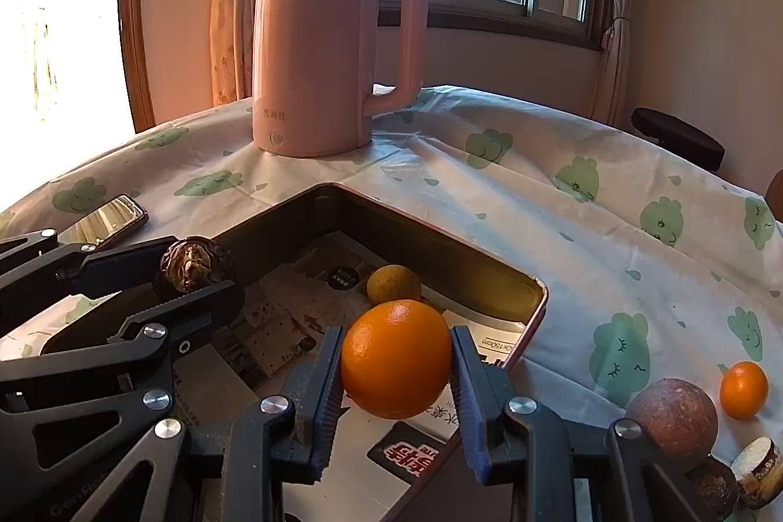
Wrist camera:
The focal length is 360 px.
Turned upside down by a half turn, would the image show the brown round fruit seen at (x=676, y=411) in its left half?
Answer: Yes.
For an observer opposite the camera and looking at it, does the brown round fruit seen at (x=676, y=411) appear to the right of the orange seen at (x=395, y=350)?
Answer: No.
